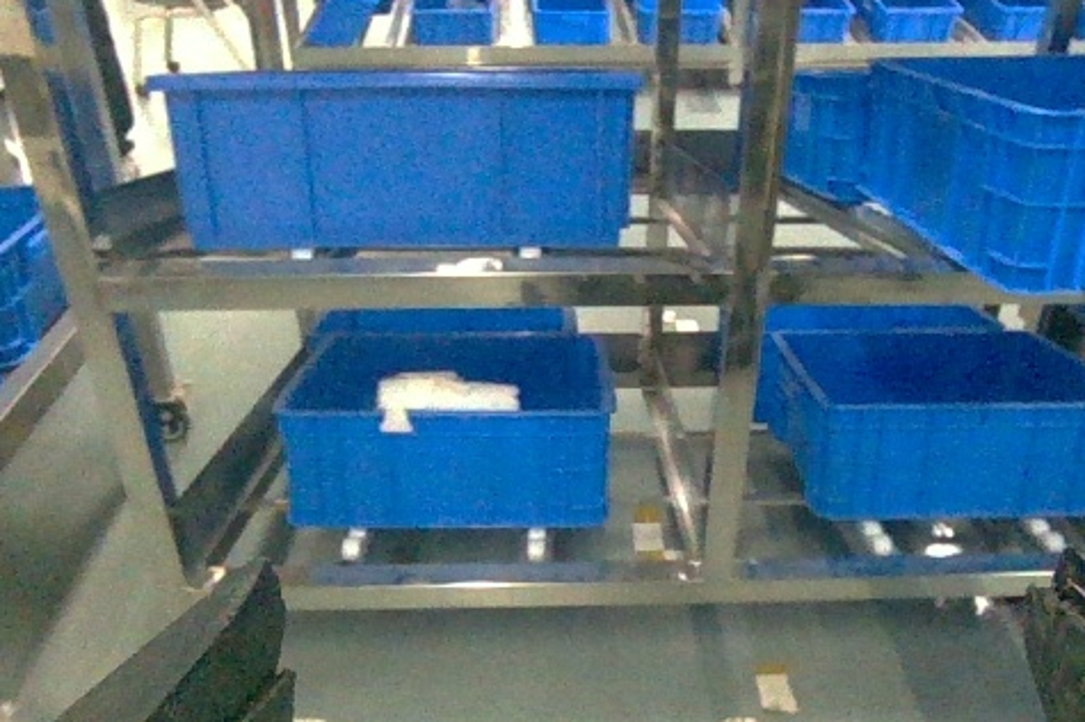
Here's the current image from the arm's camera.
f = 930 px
Between the crate at pixel <528, 467> and the blue box at pixel <295, 158>, which is nearer the lens? the blue box
teleop here, will the blue box at pixel <295, 158> fit between the pads at 4 inches open? no
How long would the blue box at pixel <295, 158> be if I held it up to a ruler? No need to be exact. Write numbers in words. eighteen inches
